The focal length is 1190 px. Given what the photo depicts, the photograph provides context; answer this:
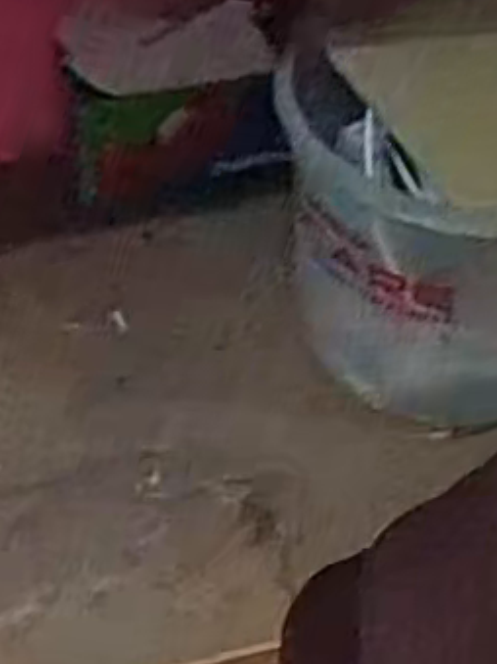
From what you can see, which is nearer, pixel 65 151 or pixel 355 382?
pixel 355 382

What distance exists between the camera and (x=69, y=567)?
0.770 meters

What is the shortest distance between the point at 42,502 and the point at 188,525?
10.4 centimetres

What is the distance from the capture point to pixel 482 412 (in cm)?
85.5

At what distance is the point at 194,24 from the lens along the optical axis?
2.974 ft

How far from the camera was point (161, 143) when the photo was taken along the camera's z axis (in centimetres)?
98.3

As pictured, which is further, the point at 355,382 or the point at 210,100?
the point at 210,100

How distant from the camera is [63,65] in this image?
3.076 feet

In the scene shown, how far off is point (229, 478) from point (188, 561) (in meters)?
0.068

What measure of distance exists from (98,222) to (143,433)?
0.232 meters

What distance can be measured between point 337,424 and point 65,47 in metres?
0.366

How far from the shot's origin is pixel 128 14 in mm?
969

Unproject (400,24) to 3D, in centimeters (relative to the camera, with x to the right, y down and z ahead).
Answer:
(10.0, -20.3, 83.7)

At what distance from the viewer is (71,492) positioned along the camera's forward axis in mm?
817

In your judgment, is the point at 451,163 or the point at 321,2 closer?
the point at 451,163

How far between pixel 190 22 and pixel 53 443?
324 millimetres

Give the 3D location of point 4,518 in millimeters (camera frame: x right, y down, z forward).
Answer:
(-166, 126, 795)

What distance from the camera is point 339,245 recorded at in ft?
2.565

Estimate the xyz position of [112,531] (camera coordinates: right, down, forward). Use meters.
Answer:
(-0.092, 0.135, 0.793)

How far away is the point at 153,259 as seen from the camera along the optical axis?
93.2 cm

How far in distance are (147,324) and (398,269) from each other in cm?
22.8
